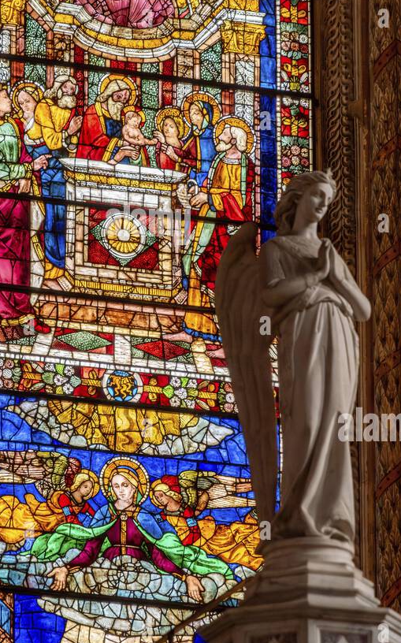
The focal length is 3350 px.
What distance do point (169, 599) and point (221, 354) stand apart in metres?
1.34

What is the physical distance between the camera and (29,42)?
16.7m

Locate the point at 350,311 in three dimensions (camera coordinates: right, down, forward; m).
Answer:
(0.59, -0.04, 13.28)

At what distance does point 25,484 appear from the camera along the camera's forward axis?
15.8 m

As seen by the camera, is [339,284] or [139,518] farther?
[139,518]

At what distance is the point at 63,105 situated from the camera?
54.7 feet

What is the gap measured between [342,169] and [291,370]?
12.7ft

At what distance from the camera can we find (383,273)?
16.6 meters

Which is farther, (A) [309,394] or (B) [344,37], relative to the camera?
(B) [344,37]

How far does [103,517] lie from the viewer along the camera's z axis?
1590 centimetres

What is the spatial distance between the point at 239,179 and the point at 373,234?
0.73 metres

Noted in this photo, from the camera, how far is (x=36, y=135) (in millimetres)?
16569

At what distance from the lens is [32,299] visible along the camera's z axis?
16.2m

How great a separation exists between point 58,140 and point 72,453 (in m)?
1.64

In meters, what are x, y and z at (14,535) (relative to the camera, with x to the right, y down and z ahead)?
(-0.87, 1.00, 15.71)

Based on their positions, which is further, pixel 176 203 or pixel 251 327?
pixel 176 203

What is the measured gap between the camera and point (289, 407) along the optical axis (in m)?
13.0

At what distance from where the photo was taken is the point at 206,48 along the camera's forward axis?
55.9 ft

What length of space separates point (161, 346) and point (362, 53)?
1939 millimetres

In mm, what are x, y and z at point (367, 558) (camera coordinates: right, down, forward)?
(800, 1134, 16116)

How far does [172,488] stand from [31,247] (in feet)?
4.51
